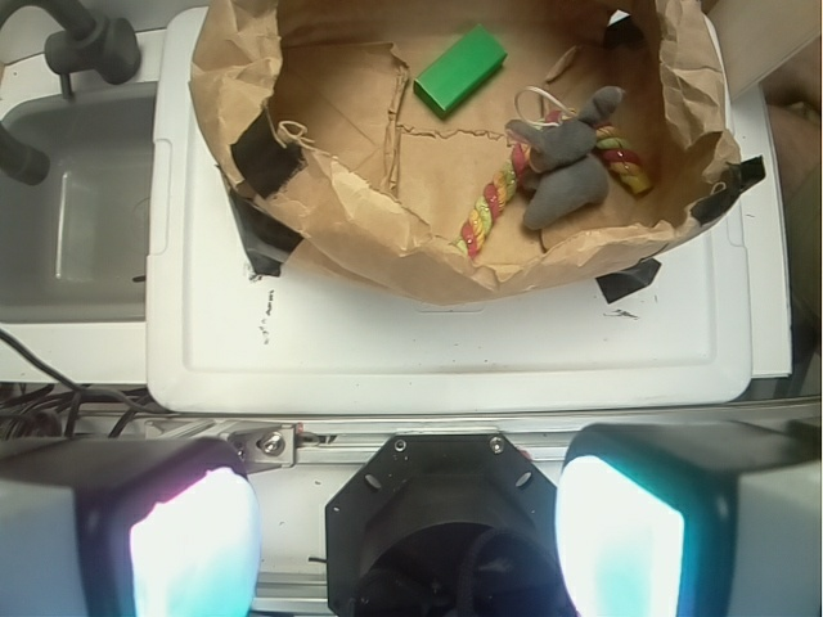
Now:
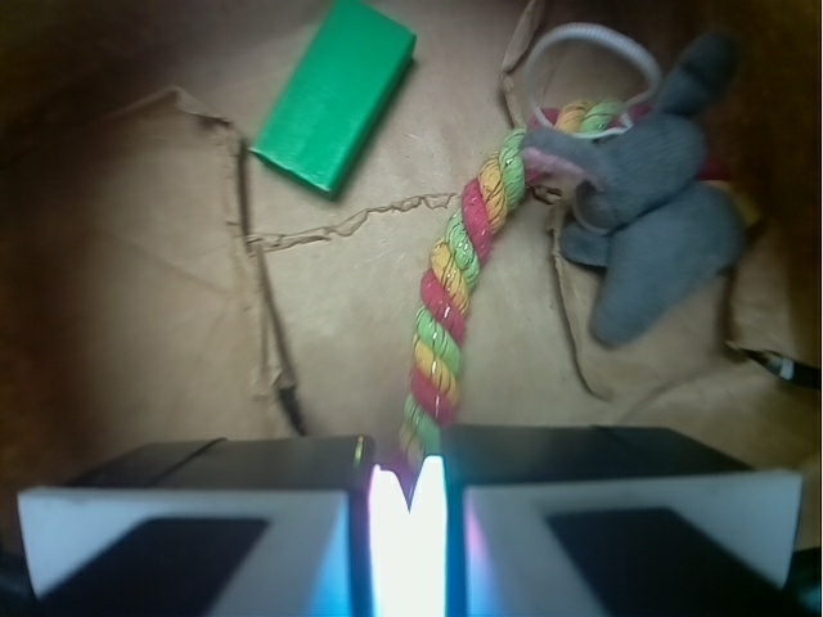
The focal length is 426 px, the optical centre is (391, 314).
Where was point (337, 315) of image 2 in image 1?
[427, 174]
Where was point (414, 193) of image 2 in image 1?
[483, 128]
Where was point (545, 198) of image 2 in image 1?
hidden
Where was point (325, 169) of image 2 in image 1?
[445, 102]
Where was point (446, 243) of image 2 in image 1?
[492, 152]
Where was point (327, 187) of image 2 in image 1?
[444, 110]
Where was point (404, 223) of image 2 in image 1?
[474, 141]
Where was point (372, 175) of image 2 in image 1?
[465, 113]
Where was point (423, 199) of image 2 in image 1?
[487, 133]
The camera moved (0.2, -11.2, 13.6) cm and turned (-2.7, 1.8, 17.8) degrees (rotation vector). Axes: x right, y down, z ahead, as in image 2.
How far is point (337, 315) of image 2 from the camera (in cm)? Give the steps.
Same point in image 1: (427, 174)
Lens distortion: small
With the camera's turn undone = (427, 174) rotated by (2.7, -1.8, -17.8) degrees = (366, 149)
Parallax in y = 149 − 315 = -166 px
Pixels from centre = 149 − 314 = -165 px
Depth = (focal length × move down − pixels from centre × move ahead) / parallax = (426 × (-11.2) − (-165) × 13.6) / (-166) = (-4771.2 − (-2244)) / (-166) = -2527.2 / (-166) = 15.2 cm
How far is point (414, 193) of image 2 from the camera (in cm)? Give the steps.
Same point in image 1: (483, 128)
Lens distortion: small
With the camera's turn undone = (483, 128) rotated by (2.7, -1.8, -17.8) degrees = (406, 87)
Parallax in y = 87 − 193 = -106 px
Pixels from centre = 87 − 314 = -227 px
Depth = (focal length × move down − pixels from centre × move ahead) / parallax = (426 × (-11.2) − (-227) × 13.6) / (-106) = (-4771.2 − (-3087.2)) / (-106) = -1684 / (-106) = 15.9 cm
